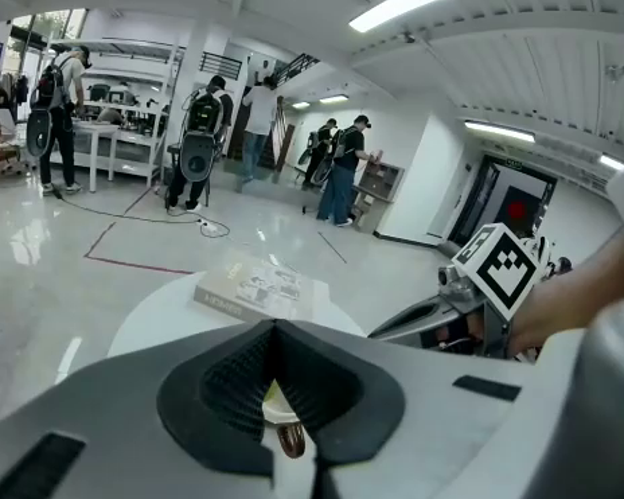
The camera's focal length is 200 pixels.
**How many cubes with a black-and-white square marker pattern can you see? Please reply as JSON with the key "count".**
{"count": 1}

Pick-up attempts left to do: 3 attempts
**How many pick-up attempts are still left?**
There are 3 attempts left to do.

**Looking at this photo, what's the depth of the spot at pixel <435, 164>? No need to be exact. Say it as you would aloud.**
Three hundred fifty-one centimetres

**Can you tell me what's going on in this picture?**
A gripper with dark jaws hovers near a round white table with a box on it, while several people wearing backpacks work in a bright white room behind it.

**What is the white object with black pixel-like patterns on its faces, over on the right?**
A cube with printed fiducial markers

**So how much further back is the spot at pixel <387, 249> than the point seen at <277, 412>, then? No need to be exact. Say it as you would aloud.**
Three hundred thirty centimetres

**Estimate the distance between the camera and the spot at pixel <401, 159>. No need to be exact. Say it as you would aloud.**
Three hundred forty-two centimetres

